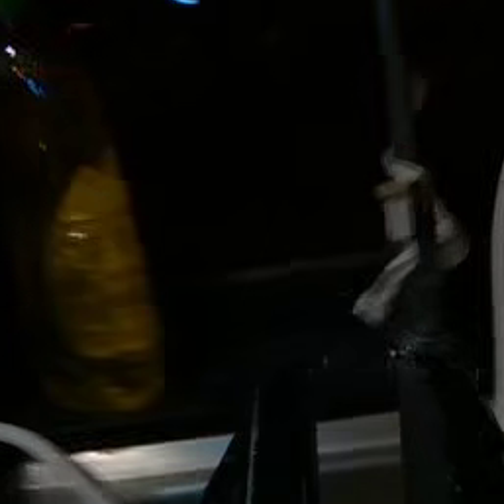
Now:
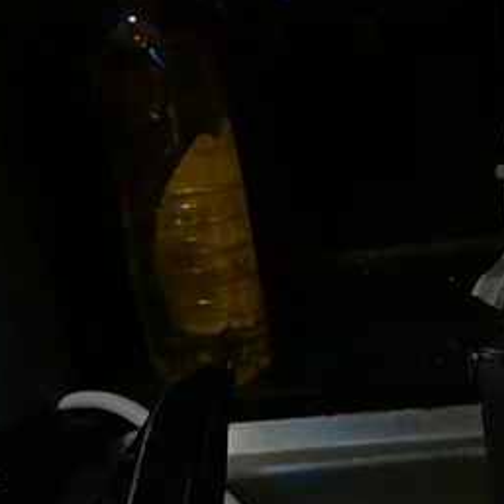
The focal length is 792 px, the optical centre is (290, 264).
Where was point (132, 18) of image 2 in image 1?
[9, 49]
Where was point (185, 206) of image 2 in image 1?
[73, 234]
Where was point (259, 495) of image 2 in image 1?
out of view
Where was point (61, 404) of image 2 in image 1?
out of view
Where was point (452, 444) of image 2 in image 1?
[341, 456]
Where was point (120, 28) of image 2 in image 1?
out of view
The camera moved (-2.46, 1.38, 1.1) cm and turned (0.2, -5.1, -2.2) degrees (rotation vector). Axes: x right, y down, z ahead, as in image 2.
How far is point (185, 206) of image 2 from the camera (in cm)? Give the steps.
Match in image 1: (73, 234)
Lens distortion: small
Without the rotation = (73, 234) rotated by (-0.2, 5.1, 2.2) degrees = (148, 231)
Shift in x = 148 - 185 = -37 px
Pixels from centre = 148 - 290 = -142 px
Depth = (focal length × move right - pixels from centre × move ahead) / shift = (792 × (-2.46) - (-142) × 1.1) / (-37) = (-1948.32 - (-156.2)) / (-37) = -1792.12 / (-37) = 48.4 cm
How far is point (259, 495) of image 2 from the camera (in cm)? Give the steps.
Match in image 1: out of view, so can't triangulate
Estimated depth ≈ 45.2 cm
